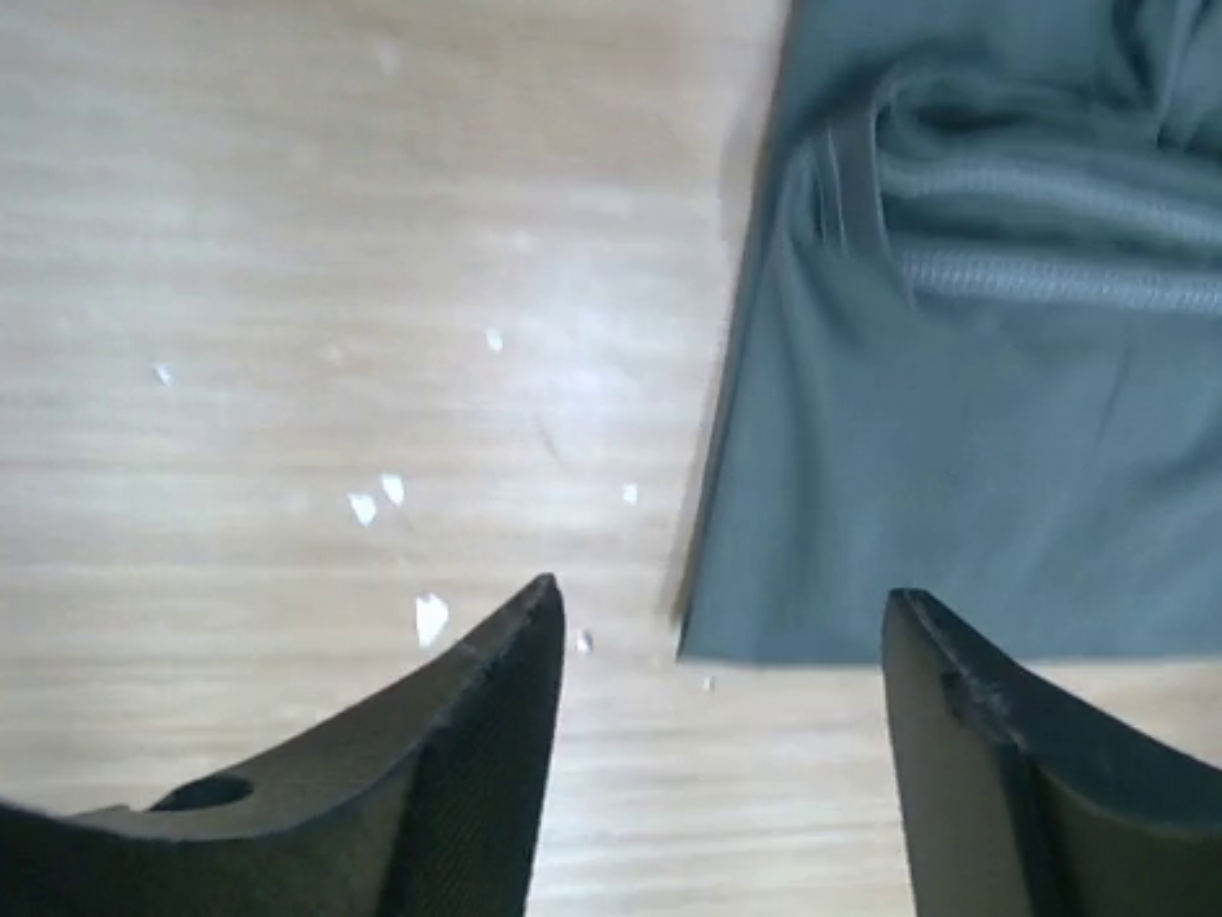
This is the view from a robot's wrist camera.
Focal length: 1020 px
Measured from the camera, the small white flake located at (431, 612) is 11.8 inches away.
